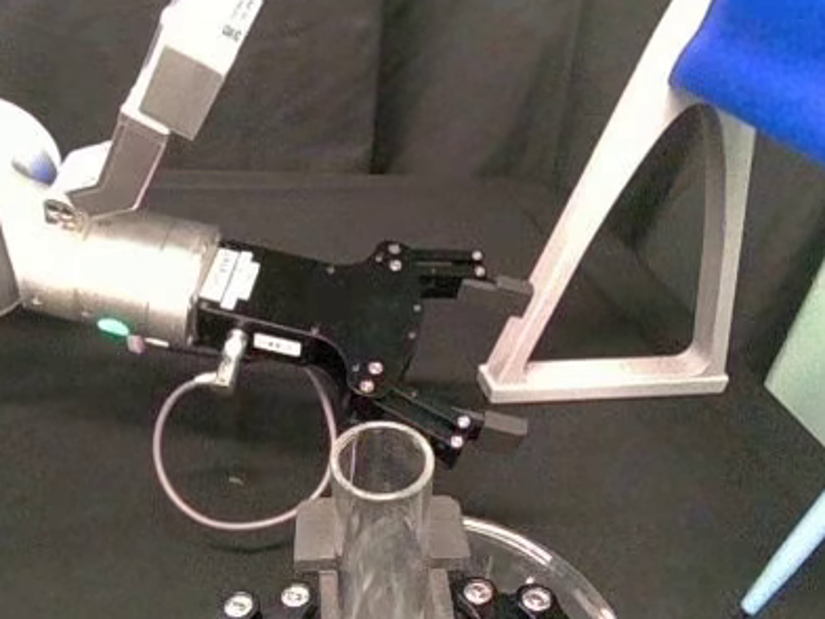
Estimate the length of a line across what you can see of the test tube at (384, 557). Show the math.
Real size ≈ 1.4 cm
Opposite edges: (341, 557), (425, 557)
Size in pixels = 425 − 341 = 84 px
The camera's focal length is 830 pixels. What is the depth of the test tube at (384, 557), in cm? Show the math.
Depth = focal length × real size ÷ size in pixels = 830 × 1.4 ÷ 84 = 13.8 cm
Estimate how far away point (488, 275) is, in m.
0.398
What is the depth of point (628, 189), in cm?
87.3
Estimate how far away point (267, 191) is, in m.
0.767
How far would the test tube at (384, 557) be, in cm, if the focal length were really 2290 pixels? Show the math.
Depth = focal length × real size ÷ size in pixels = 2290 × 1.4 ÷ 84 = 38.2 cm
